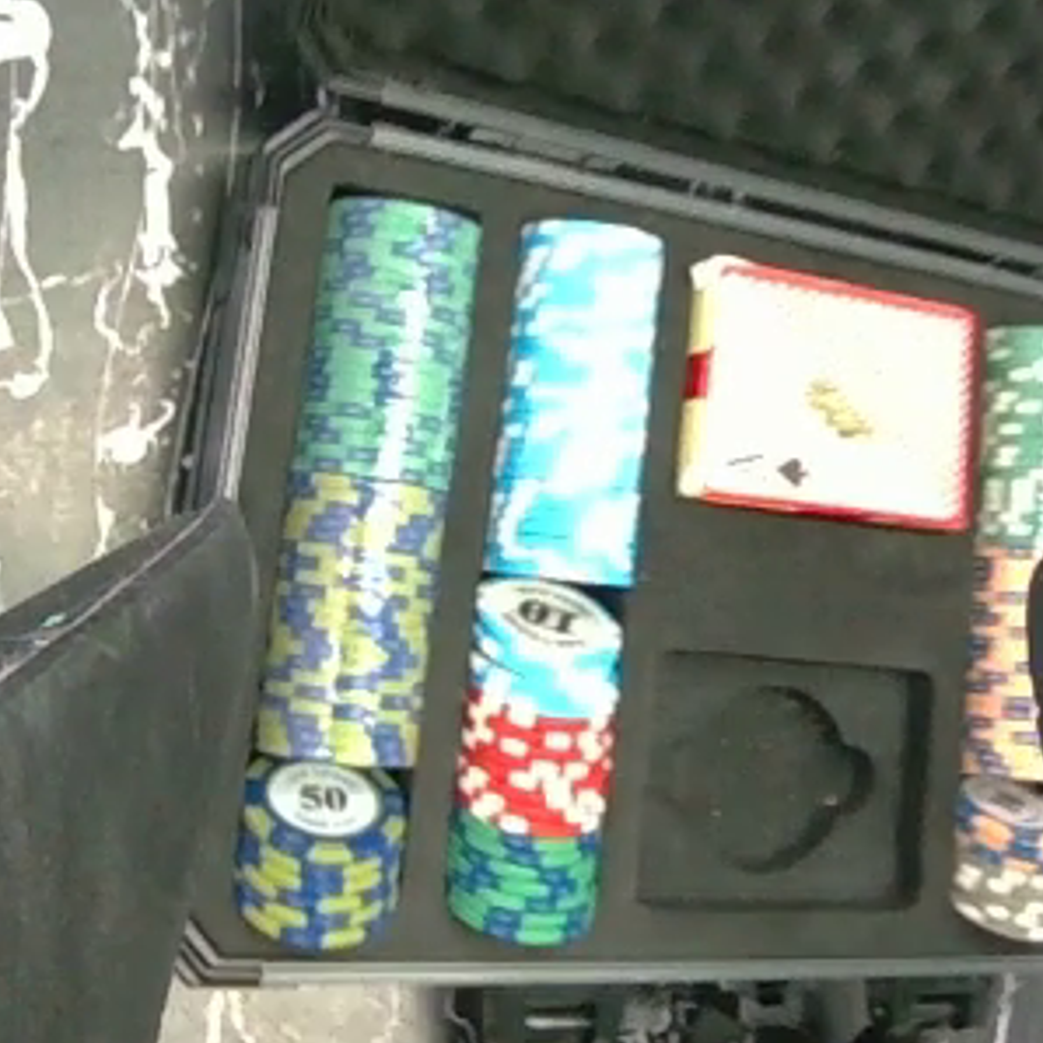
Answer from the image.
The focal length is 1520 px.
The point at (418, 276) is 7 cm above the table.
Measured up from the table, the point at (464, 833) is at 6 cm.
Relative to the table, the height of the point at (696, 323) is 6 cm.
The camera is 42 cm above the table.
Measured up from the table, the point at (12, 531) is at 0 cm.
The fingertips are 28 cm off the table.
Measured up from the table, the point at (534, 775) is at 7 cm.
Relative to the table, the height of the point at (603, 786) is 6 cm.
